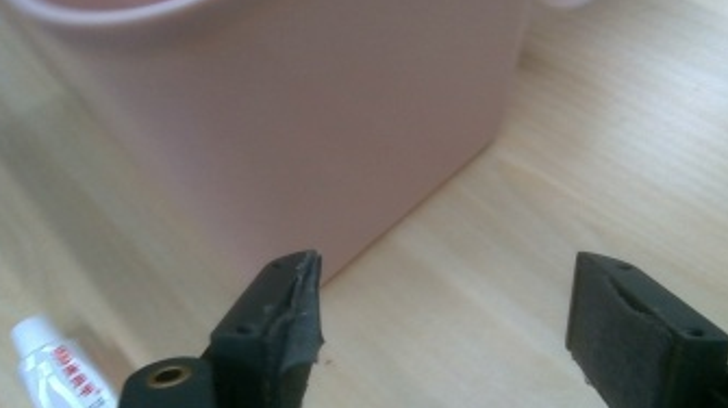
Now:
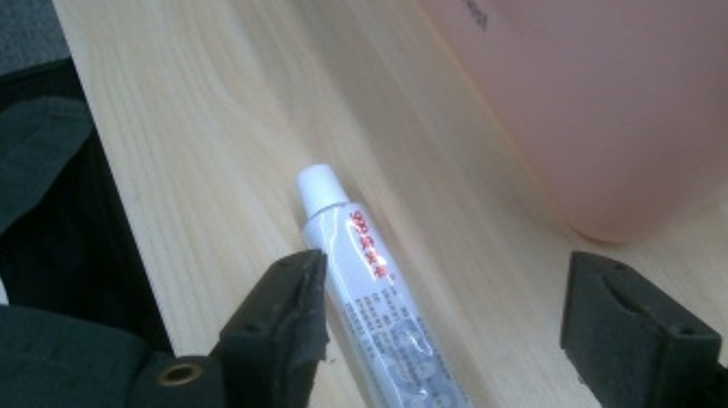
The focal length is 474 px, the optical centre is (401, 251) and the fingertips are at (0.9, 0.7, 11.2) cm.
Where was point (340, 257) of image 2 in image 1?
[45, 391]
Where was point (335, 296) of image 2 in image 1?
out of view
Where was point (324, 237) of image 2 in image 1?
[31, 378]
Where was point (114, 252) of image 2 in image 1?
out of view
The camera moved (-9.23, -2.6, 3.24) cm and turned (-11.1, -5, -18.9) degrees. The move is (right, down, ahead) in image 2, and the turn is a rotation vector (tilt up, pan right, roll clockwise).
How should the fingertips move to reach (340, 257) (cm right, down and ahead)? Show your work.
Same point in image 1: (45, 391)
Lens distortion: small
With the camera's turn undone = (45, 391) rotated by (11.1, 5, 18.9) degrees = (100, 186)
Shift in x = 100 − 340 = -240 px
Pixels from centre = 100 − 401 = -301 px
Depth = (focal length × move right − pixels from centre × move ahead) / shift = (474 × (-9.23) − (-301) × 3.24) / (-240) = (-4375.02 − (-975.24)) / (-240) = -3399.78 / (-240) = 14.2 cm
Right of the camera = (x − centre x) × depth / focal length = (340 − 401) × 14.2 / 474 = -1.8 cm
Down from the camera = (y − centre y) × depth / focal length = (257 − 251) × 14.2 / 474 = 0.2 cm
From the fingertips = (right, down, depth) − fingertips = (-1.8, 0.2, 14.2) − (0.9, 0.7, 11.2) = (-2.7, -0.5, 3.0) cm
Between the fingers? no
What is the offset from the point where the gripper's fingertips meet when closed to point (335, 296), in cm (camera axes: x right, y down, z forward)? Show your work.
Same point in image 1: out of view, so can't triangulate
Depth by eye ≈ 13.8 cm
Right of the camera = (x − centre x) × depth / focal length = (335 − 401) × 13.8 / 474 = -1.9 cm
Down from the camera = (y − centre y) × depth / focal length = (296 − 251) × 13.8 / 474 = 1.3 cm
From the fingertips = (right, down, depth) − fingertips = (-1.9, 1.3, 13.8) − (0.9, 0.7, 11.2) = (-2.8, 0.6, 2.6) cm
Between the fingers? no
